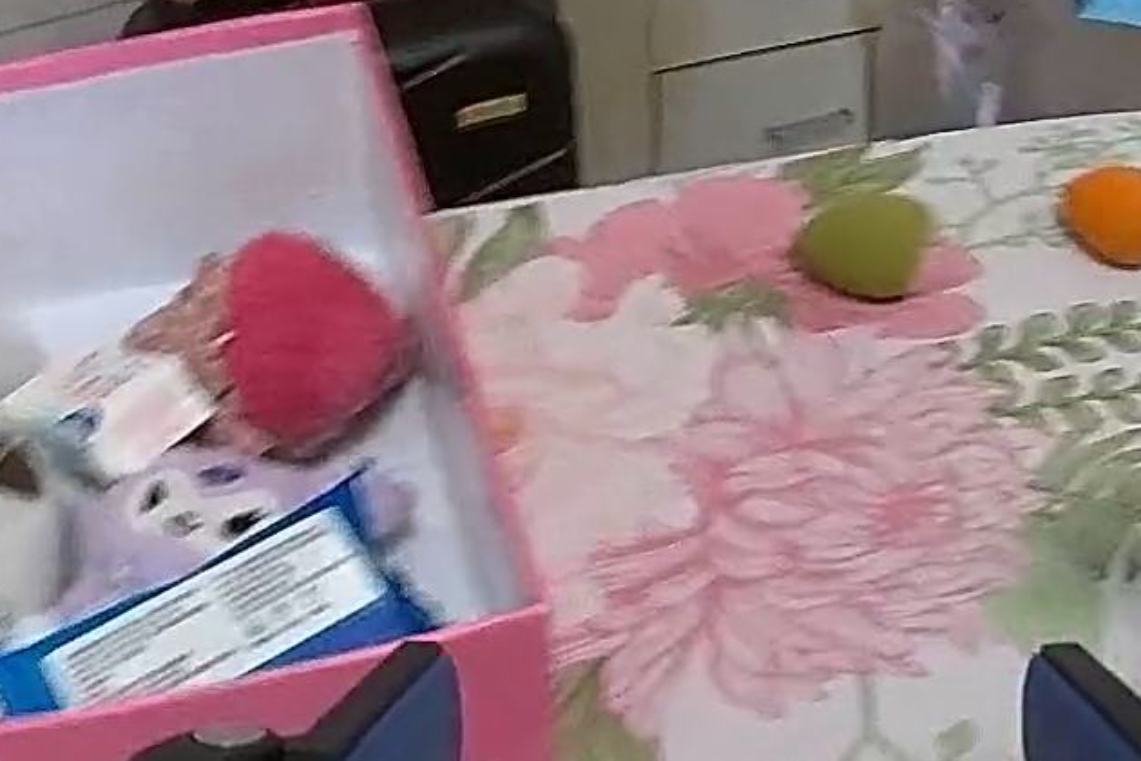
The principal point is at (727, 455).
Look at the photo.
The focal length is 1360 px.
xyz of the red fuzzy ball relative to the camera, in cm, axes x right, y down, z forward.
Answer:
[-12.5, -0.4, 40.1]
